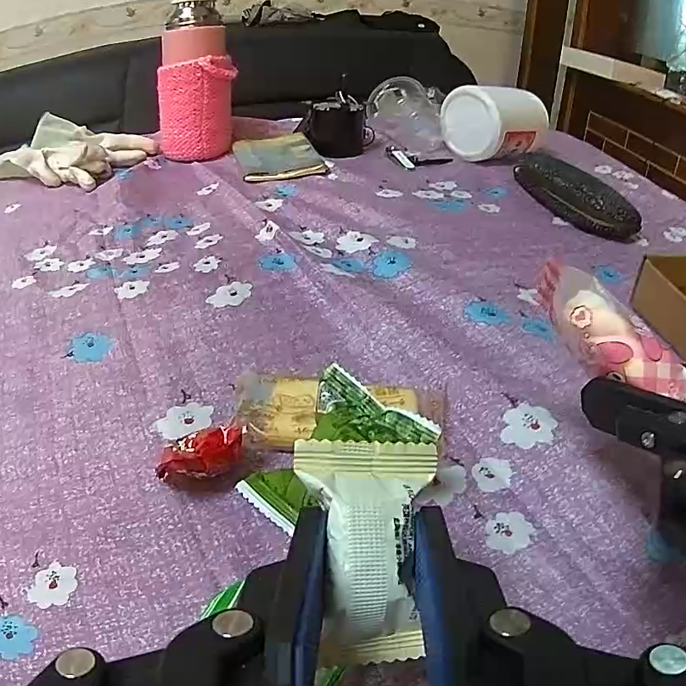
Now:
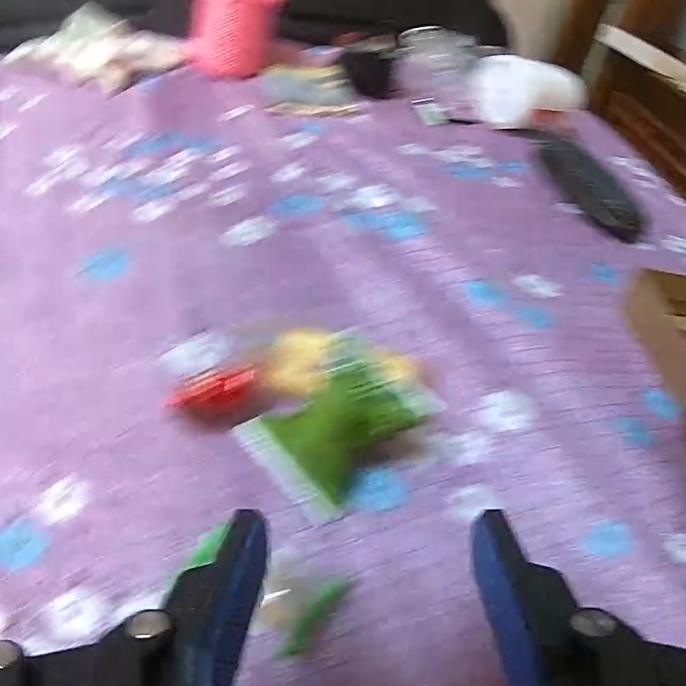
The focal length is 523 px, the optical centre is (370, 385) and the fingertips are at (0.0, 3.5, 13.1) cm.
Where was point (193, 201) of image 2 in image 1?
[173, 275]
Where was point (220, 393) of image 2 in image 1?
[214, 454]
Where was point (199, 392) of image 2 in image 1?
[193, 456]
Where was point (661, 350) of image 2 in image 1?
[684, 336]
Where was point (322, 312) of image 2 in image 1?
[315, 359]
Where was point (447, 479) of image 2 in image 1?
[476, 509]
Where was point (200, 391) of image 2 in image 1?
[193, 455]
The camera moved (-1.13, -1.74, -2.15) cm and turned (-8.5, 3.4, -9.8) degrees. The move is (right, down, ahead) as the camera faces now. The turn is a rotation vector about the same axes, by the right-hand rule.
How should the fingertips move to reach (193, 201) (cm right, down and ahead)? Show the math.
In image 1: (173, 275)
Lens distortion: too large to triangulate
Estimated depth ≈ 30.8 cm
Right of the camera ≈ -11.4 cm
Down from the camera ≈ -11.8 cm
From the fingertips = (right, down, depth) - fingertips = (-11.4, -11.8, 30.8) - (0.0, 3.5, 13.1) = (-11.4, -15.3, 17.7) cm
Between the fingers? no
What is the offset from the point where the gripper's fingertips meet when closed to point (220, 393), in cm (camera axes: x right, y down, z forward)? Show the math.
In image 1: (214, 454)
Lens distortion: small
Corrected for the turn = (214, 454) rotated by (8.5, -3.4, 9.8) degrees = (177, 346)
Disparity in y = 346 - 393 = -47 px
Pixels from centre = 346 - 385 = -39 px
Depth = (focal length · move down - pixels from centre · move ahead) / disparity = (523 · (-1.74) - (-39) · (-2.15)) / (-47) = (-910.02 - 83.85) / (-47) = -993.87 / (-47) = 21.1 cm
Right of the camera ≈ -6.3 cm
Down from the camera ≈ 0.3 cm
From the fingertips = (right, down, depth) - fingertips = (-6.3, 0.3, 21.1) - (0.0, 3.5, 13.1) = (-6.3, -3.2, 8.0) cm
Between the fingers? no
